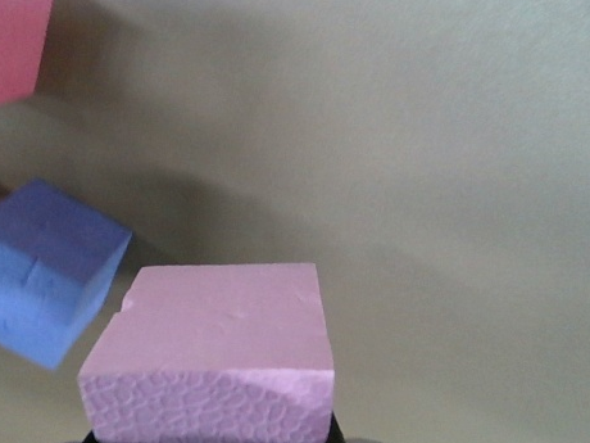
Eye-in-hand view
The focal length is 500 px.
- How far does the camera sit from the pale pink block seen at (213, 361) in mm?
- around 111 mm
